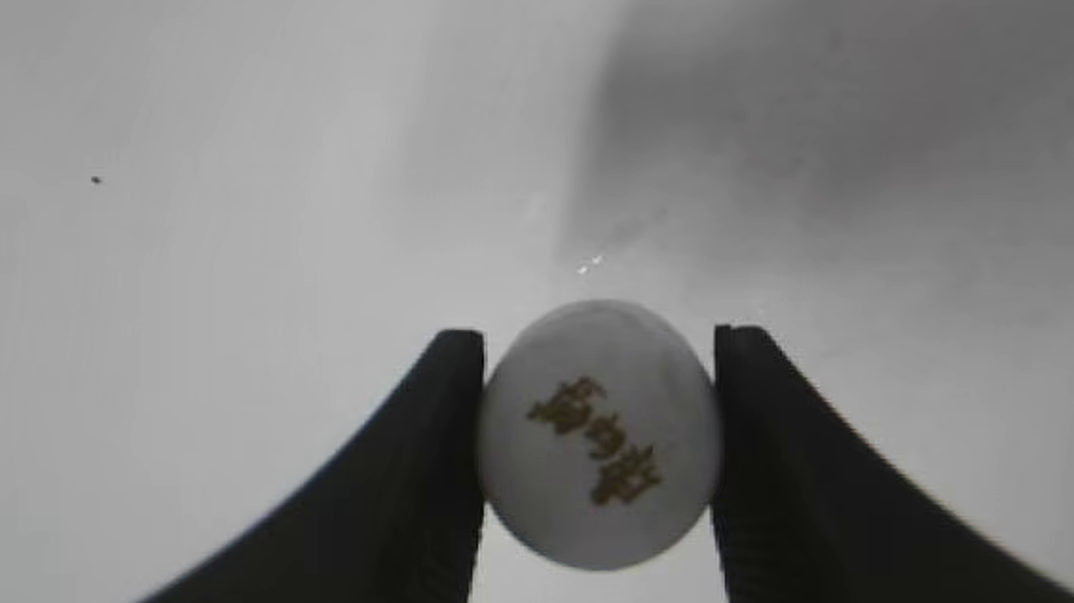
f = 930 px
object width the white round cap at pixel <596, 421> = 3 cm
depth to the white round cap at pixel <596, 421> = 10 cm
